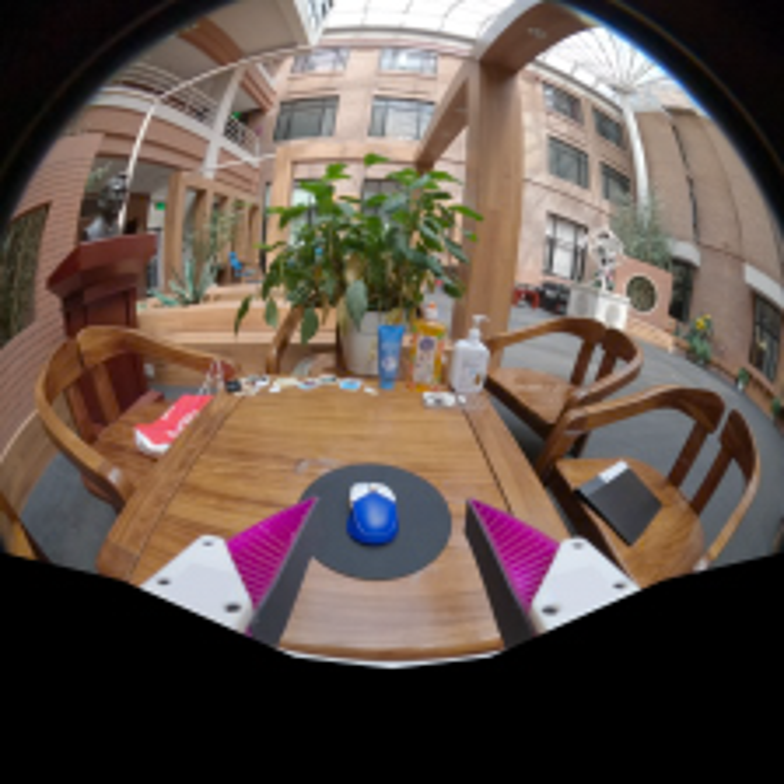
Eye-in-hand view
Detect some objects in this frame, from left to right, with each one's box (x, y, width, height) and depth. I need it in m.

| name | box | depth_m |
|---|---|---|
| red paper bag | [133, 396, 81, 62] | 0.631 |
| wooden chair | [266, 308, 77, 70] | 1.455 |
| round black mouse pad | [301, 466, 151, 115] | 0.406 |
| blue computer mouse | [346, 483, 53, 63] | 0.349 |
| blue tube | [378, 326, 28, 62] | 0.723 |
| yellow bottle | [410, 301, 38, 91] | 0.703 |
| white pump bottle | [448, 315, 42, 81] | 0.749 |
| wooden chair | [486, 318, 158, 120] | 1.156 |
| black notebook | [578, 462, 84, 84] | 0.617 |

